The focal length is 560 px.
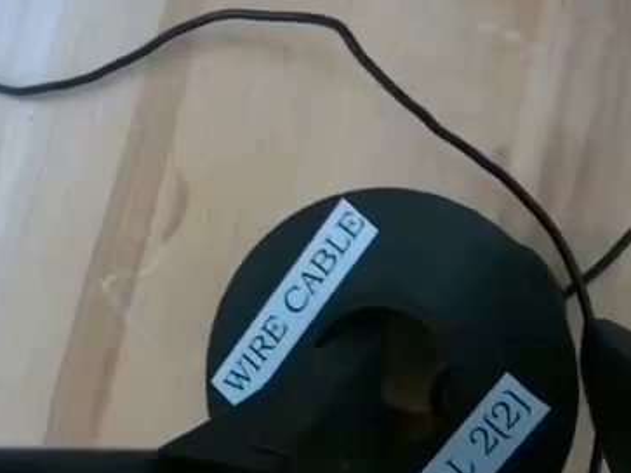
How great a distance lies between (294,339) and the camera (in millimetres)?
104

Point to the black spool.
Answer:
[393, 373]

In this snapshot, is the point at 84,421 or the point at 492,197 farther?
the point at 84,421

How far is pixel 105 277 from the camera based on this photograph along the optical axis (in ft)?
0.522

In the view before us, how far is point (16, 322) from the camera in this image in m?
0.166

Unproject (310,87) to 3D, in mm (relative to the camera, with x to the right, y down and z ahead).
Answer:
(-1, -38, 147)

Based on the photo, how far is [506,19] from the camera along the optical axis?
0.133 meters

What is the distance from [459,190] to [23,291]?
0.395ft

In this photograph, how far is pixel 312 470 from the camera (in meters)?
0.066

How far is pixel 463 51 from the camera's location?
13.5 centimetres

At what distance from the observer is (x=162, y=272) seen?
0.154 metres

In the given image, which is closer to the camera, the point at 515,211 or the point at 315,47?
the point at 515,211

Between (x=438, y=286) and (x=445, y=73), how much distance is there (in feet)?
0.208

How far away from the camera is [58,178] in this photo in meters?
0.167

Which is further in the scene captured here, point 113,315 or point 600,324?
point 113,315

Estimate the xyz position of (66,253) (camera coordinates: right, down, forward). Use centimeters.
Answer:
(-6.5, 0.5, 16.4)

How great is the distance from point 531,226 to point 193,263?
8.5 cm
